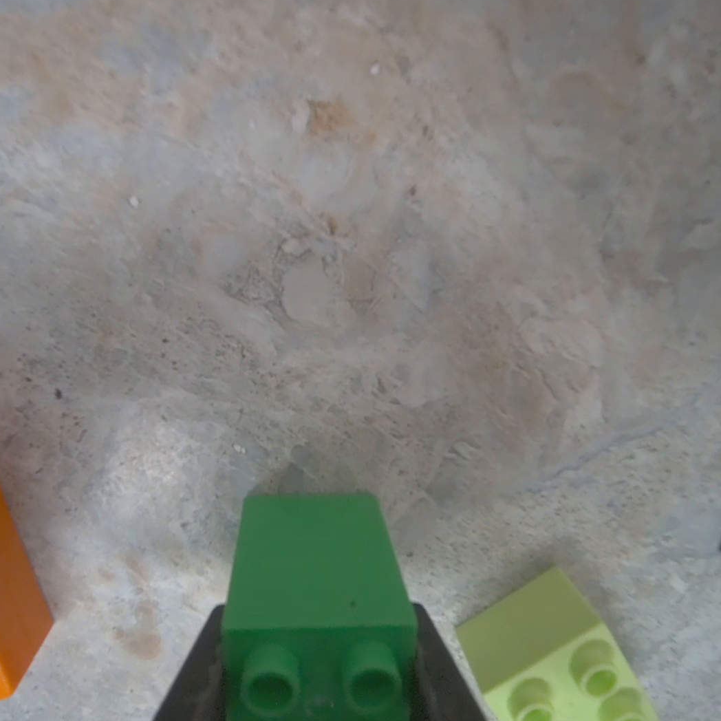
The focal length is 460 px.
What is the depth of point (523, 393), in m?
0.108
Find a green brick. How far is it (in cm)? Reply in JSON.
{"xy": [319, 627], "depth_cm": 7.4}
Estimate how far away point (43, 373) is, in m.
0.100
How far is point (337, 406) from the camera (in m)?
0.106
